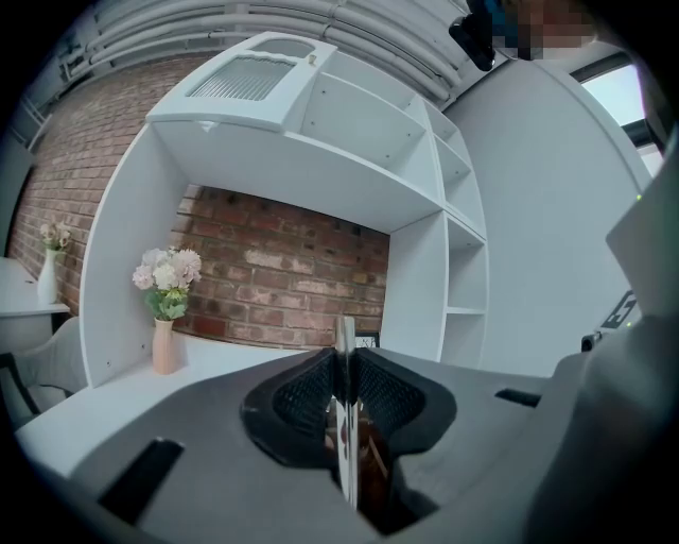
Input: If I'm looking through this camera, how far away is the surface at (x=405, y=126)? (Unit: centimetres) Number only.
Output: 41.6
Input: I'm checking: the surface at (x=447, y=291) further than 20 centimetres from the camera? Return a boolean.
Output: true
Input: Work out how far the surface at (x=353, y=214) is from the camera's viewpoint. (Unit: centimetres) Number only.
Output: 47.7
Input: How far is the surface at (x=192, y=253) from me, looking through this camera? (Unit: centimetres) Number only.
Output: 27.0
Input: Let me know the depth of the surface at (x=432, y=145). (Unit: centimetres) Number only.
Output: 39.9
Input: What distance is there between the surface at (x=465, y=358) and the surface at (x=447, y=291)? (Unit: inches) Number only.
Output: 13.5
